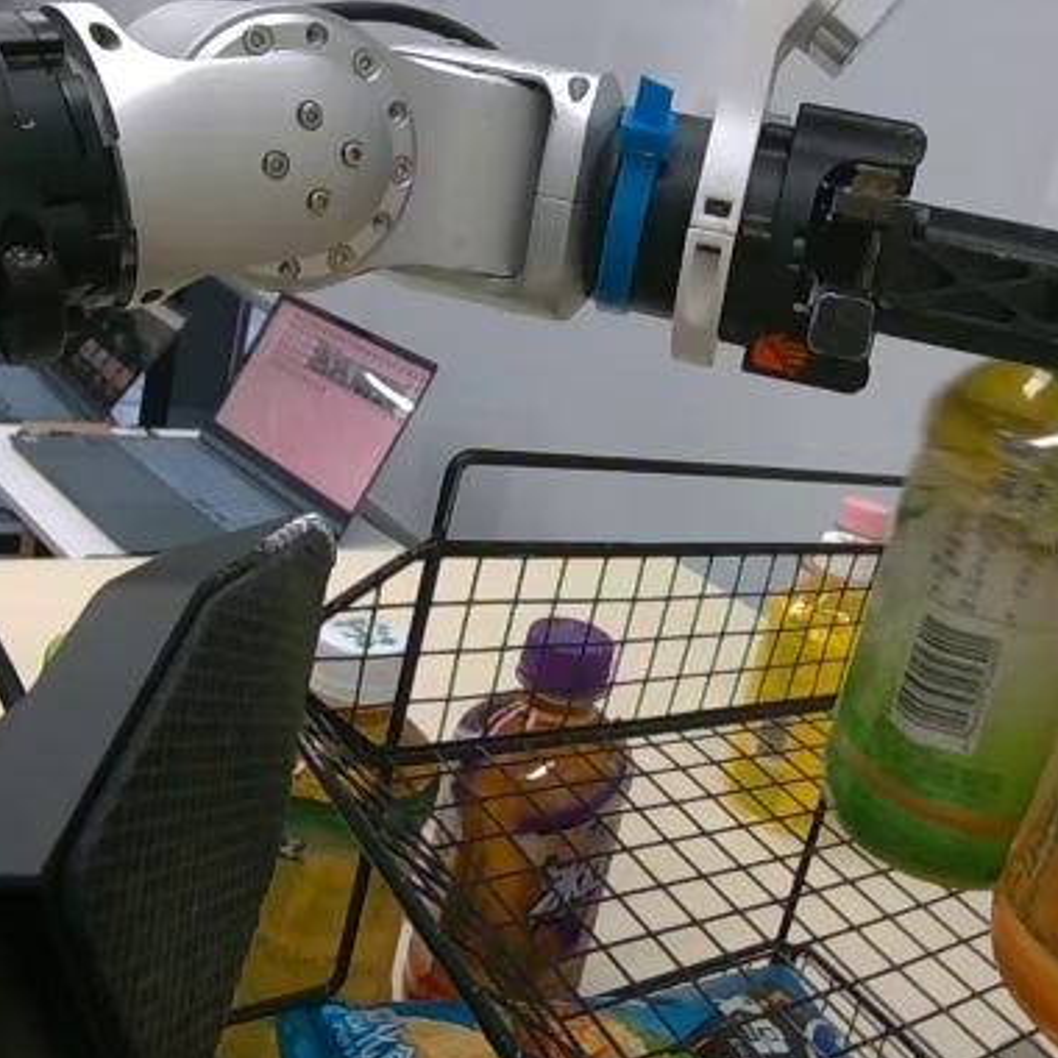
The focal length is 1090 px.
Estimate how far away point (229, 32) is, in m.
0.213
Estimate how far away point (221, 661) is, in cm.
7.5
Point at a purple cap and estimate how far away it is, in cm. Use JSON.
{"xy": [569, 652], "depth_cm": 34.8}
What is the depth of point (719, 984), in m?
0.326
